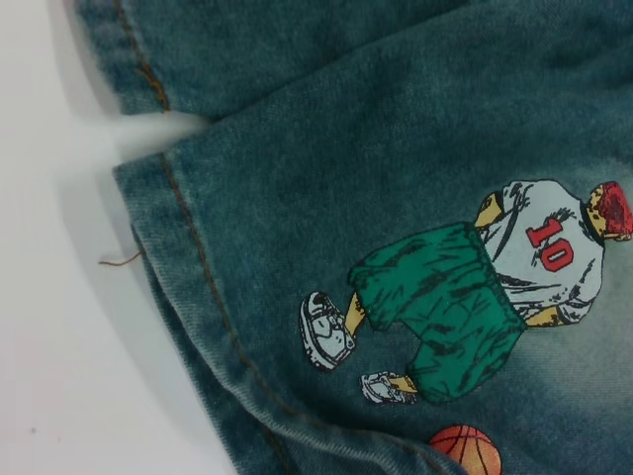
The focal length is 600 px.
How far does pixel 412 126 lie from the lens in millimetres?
219

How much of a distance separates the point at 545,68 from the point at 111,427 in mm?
210

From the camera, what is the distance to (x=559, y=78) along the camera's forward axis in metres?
0.25

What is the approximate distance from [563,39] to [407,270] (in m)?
0.12

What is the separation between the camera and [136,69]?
0.640ft

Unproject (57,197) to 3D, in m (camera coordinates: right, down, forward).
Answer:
(-0.076, -0.013, 0.182)

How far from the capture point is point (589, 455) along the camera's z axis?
232mm

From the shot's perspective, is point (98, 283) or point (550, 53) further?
point (550, 53)

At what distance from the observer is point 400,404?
8.23 inches

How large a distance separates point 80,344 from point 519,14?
0.20m

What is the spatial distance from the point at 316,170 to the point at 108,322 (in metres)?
0.09

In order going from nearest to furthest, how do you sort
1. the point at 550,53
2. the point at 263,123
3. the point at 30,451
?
1. the point at 30,451
2. the point at 263,123
3. the point at 550,53

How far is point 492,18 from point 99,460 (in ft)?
0.68

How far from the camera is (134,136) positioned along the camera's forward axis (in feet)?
0.64

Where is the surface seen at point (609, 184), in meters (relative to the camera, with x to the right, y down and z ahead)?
(0.128, -0.024, 0.260)

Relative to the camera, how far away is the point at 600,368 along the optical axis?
9.43 inches

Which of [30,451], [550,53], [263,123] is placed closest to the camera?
[30,451]

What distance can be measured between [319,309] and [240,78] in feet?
0.27

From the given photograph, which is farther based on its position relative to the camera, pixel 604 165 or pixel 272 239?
pixel 604 165

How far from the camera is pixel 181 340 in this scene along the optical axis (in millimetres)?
187

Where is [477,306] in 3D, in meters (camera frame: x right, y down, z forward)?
(0.063, 0.025, 0.228)

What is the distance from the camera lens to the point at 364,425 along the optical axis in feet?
0.67

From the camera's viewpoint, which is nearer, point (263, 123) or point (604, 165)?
point (263, 123)
